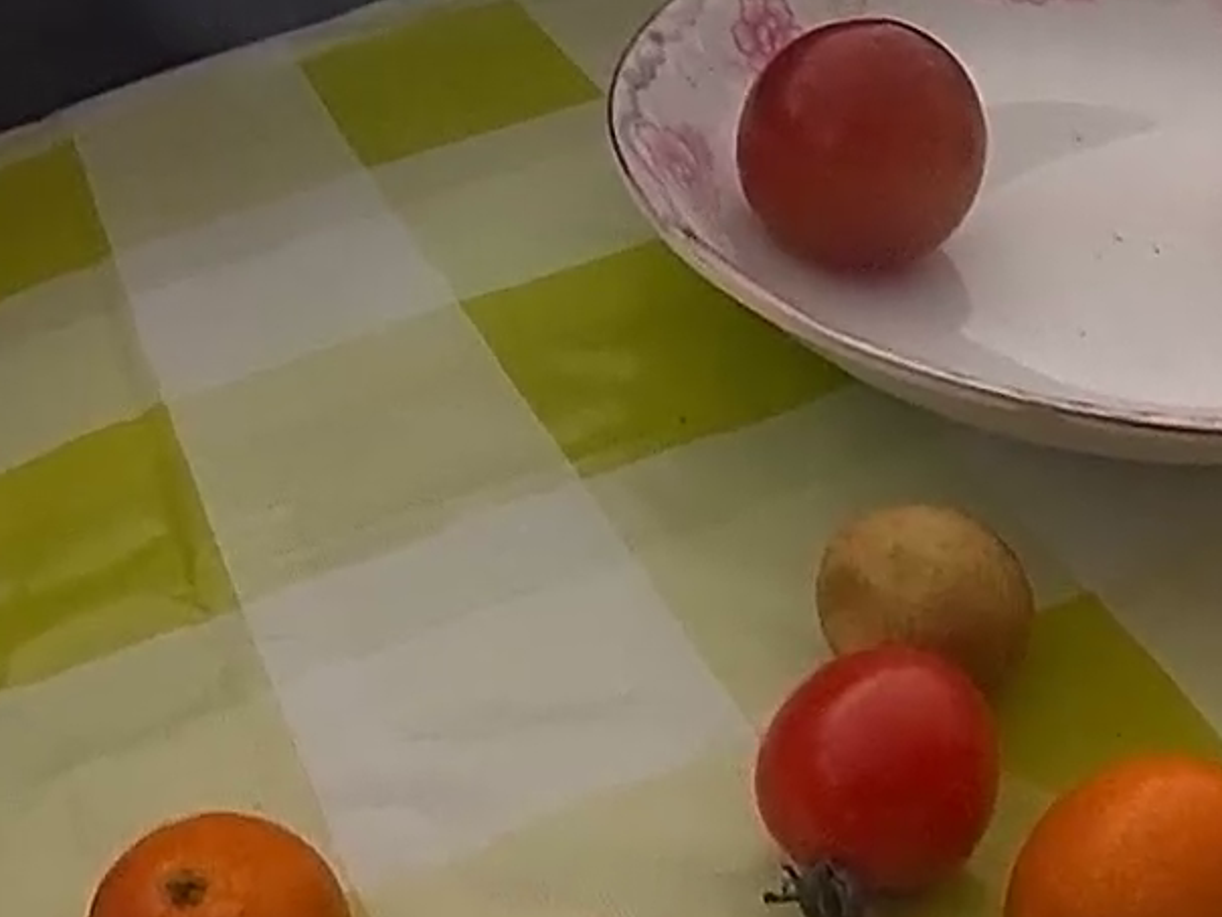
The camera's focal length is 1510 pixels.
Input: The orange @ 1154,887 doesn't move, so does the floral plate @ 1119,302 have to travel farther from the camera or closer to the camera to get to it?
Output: closer
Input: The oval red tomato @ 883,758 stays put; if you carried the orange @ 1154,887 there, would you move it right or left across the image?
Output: left
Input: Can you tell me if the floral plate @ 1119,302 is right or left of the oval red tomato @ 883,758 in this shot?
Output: right
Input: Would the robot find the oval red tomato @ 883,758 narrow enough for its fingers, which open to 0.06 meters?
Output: Yes
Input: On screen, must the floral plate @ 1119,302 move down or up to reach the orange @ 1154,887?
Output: down
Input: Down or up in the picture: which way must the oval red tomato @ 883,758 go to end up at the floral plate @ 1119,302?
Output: up
